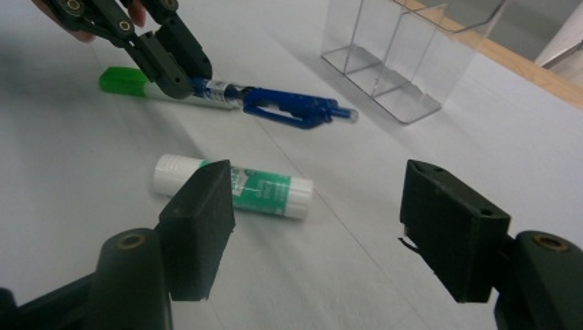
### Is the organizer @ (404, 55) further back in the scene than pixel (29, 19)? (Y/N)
N.

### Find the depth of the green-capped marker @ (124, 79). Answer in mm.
Roughly 243 mm.

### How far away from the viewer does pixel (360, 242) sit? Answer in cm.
Roughly 19 cm.

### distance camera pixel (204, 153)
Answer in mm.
Roughly 219 mm.

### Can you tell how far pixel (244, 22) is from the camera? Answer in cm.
Roughly 35 cm.

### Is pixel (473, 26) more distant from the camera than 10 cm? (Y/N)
Y.

